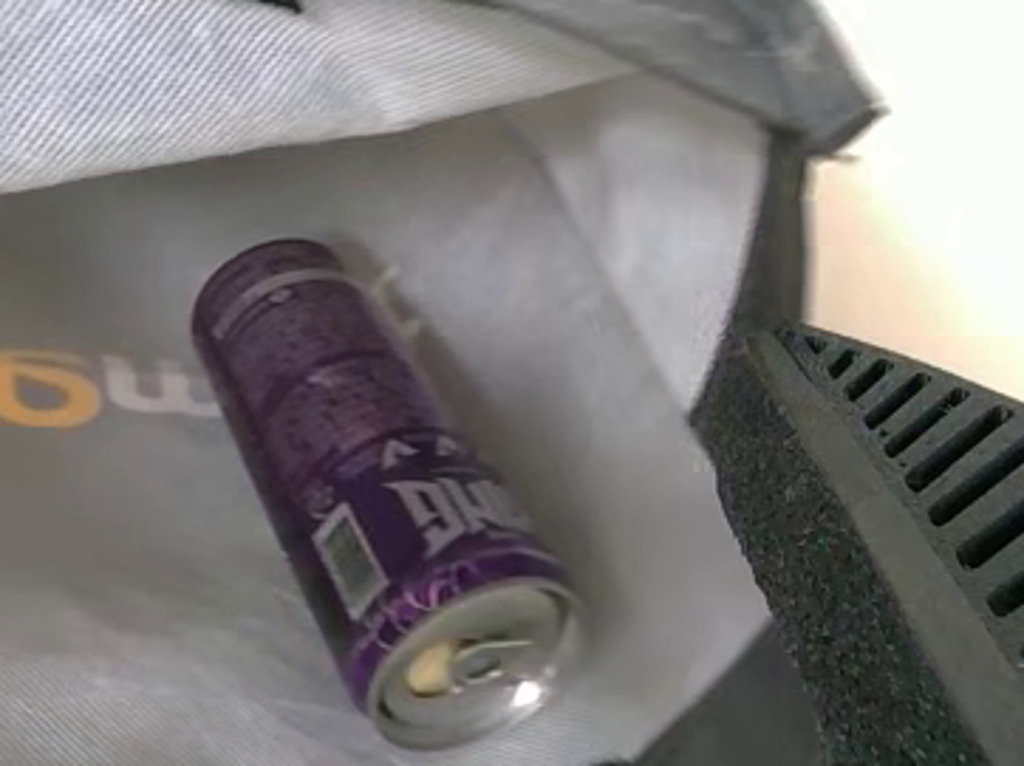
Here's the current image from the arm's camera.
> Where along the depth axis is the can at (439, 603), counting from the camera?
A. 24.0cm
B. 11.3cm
A
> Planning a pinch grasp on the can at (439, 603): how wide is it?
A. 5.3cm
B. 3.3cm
A
